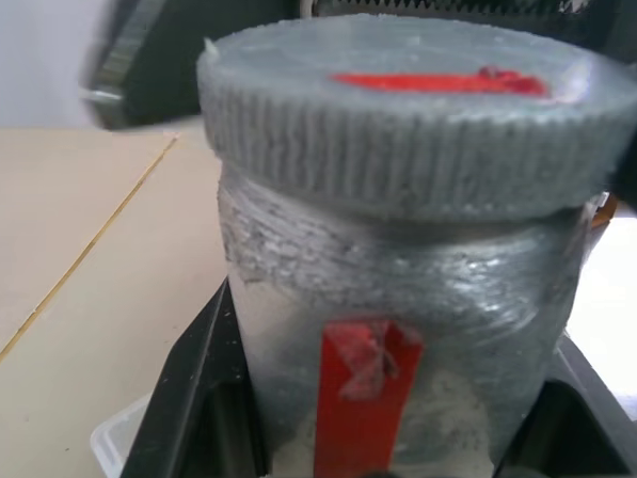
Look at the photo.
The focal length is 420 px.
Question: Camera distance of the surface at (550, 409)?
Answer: about 61mm

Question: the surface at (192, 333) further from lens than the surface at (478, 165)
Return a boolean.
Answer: true

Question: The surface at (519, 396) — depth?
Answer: about 59mm

